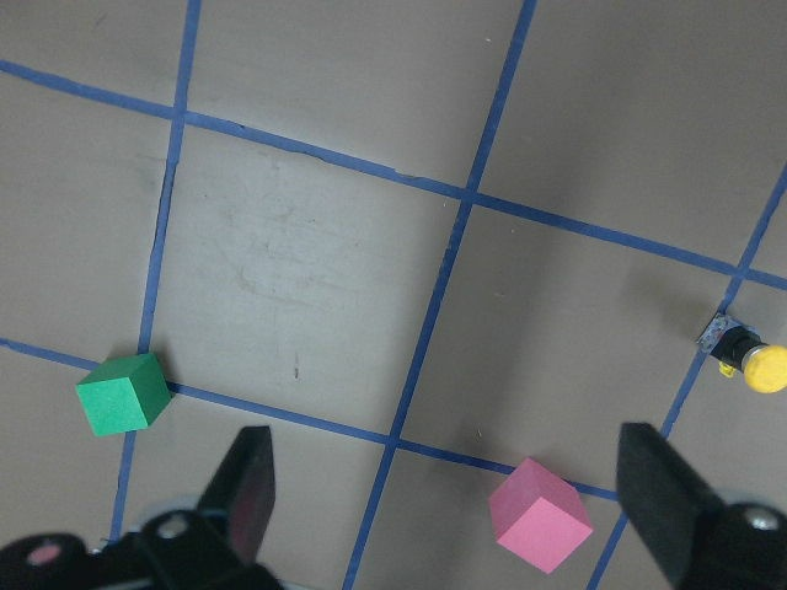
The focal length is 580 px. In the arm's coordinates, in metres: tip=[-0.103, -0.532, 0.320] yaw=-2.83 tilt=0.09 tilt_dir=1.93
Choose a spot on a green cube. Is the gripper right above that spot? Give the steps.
Green cube: at (124, 393)
Spot straight below the gripper: (424, 223)
Gap right in the image ≈ -0.245 m
Gap up in the image ≈ -0.128 m
Image right, in the arm's axes = (cos(yaw), sin(yaw)) = (cos(-2.83), sin(-2.83)) = (-0.952, -0.307)
Image up, in the arm's axes = (-sin(yaw), cos(yaw)) = (0.307, -0.952)
Move = gap right × image right + gap up × image up = -0.245 × (-0.952, -0.307) + (-0.128) × (0.307, -0.952) = (0.194, 0.197) m
Goal = tip + move = (-0.103, -0.532) + (0.194, 0.197) = (0.091, -0.335) m
Length of the move = √(0.194² + 0.197²) = 0.276 m
Lined up (within 0.02 m)? 0.276 ≥ 0.02, so no
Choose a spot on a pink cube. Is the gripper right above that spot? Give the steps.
Pink cube: at (539, 515)
Spot straight below the gripper: (424, 223)
Gap right in the image ≈ 0.095 m
Gap up in the image ≈ -0.243 m
Image right, in the arm's axes = (cos(yaw), sin(yaw)) = (cos(-2.83), sin(-2.83)) = (-0.952, -0.307)
Image up, in the arm's axes = (-sin(yaw), cos(yaw)) = (0.307, -0.952)
Move = gap right × image right + gap up × image up = 0.095 × (-0.952, -0.307) + (-0.243) × (0.307, -0.952) = (-0.165, 0.202) m
Goal = tip + move = (-0.103, -0.532) + (-0.165, 0.202) = (-0.268, -0.330) m
Length of the move = √((-0.165)² + 0.202²) = 0.261 m
Lined up (within 0.02 m)? 0.261 ≥ 0.02, so no
